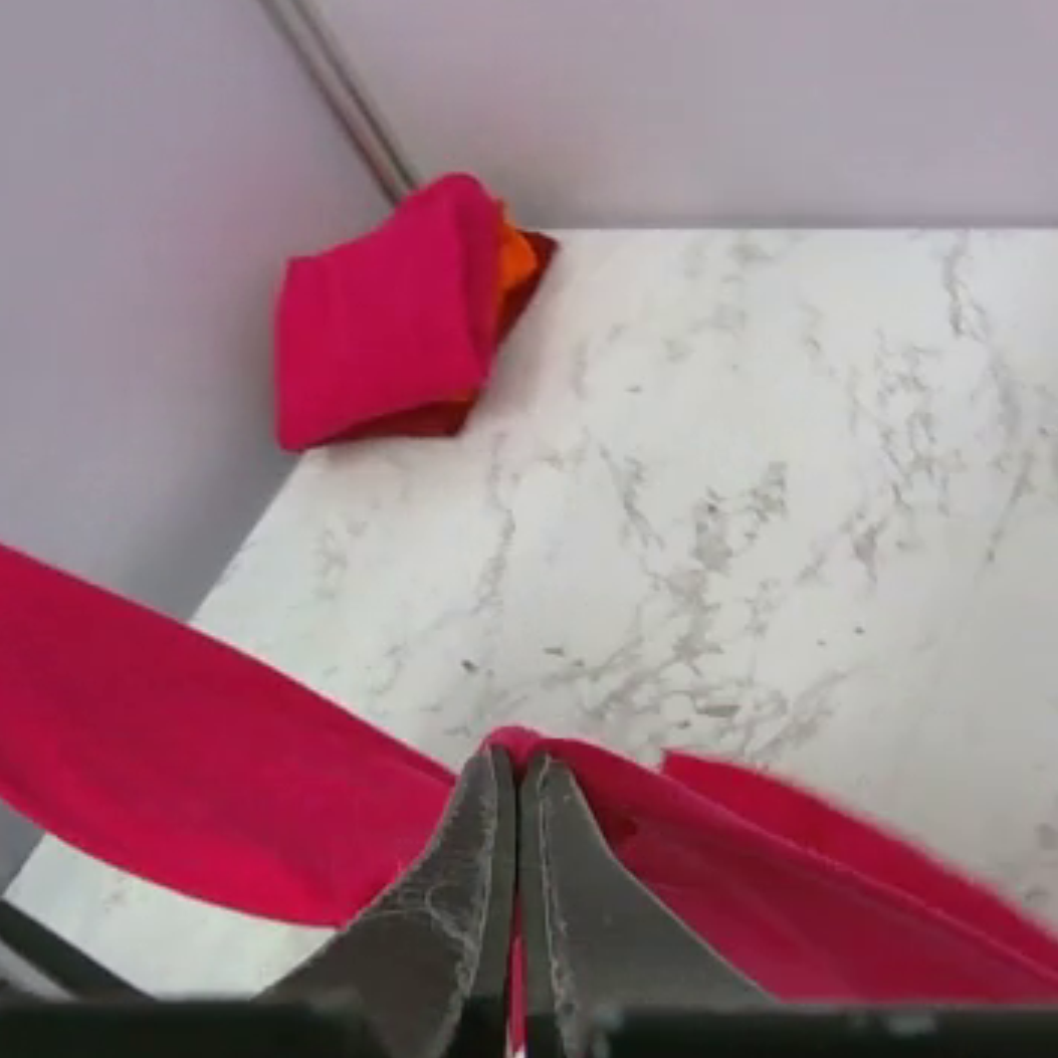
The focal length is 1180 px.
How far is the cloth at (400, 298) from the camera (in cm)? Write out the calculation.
Real span ≈ 24.8 cm
Endpoints: (325, 440), (465, 176)
Apparent span = √((465 − 325)² + (440 − 176)²) = 299 px
Distance from the camera = focal length × real span ÷ apparent span = 1180 × 24.8 ÷ 299 = 97.9 cm
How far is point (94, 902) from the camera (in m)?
0.829
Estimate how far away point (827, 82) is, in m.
0.781
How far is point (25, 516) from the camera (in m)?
0.895
